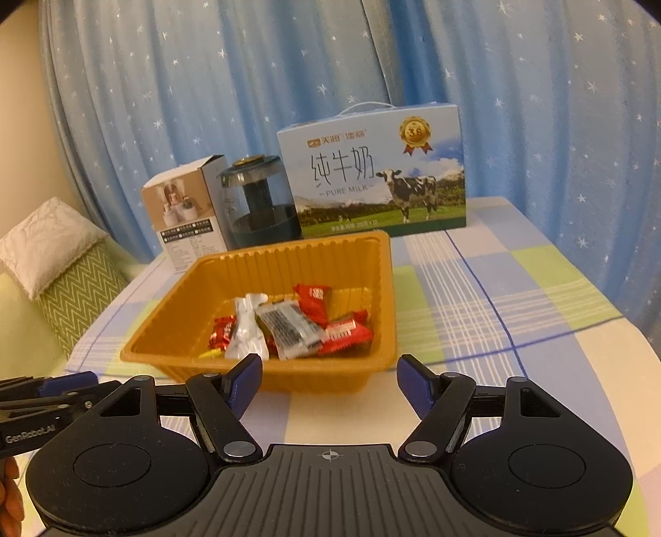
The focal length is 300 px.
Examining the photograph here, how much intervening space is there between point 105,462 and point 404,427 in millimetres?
226

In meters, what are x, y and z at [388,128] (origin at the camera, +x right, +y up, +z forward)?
(0.084, 0.226, 0.397)

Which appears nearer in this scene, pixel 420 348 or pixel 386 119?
pixel 420 348

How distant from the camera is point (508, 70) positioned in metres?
0.425

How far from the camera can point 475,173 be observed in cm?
58.2

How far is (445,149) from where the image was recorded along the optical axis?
0.405 meters

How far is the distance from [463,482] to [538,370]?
0.829ft

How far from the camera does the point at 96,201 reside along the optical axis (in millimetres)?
1110

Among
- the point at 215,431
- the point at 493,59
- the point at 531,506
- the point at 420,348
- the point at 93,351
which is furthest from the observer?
the point at 493,59

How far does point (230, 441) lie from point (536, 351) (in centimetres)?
29.2

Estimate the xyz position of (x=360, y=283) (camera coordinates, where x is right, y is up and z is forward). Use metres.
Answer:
(0.039, 0.003, 0.386)

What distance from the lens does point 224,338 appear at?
0.337 m

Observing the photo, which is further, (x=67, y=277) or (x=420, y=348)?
(x=67, y=277)

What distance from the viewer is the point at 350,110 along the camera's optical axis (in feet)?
1.754

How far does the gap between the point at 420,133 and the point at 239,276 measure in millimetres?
330

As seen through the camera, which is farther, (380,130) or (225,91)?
(225,91)

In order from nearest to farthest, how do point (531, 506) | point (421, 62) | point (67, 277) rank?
point (531, 506) < point (421, 62) < point (67, 277)

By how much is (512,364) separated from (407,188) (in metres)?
0.302

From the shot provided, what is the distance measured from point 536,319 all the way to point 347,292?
23.0 cm

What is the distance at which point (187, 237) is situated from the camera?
0.512m

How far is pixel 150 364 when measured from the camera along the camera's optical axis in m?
0.247

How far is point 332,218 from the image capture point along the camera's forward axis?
0.480 meters

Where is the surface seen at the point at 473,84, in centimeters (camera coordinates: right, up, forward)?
(28.5, 39.9, 46.9)
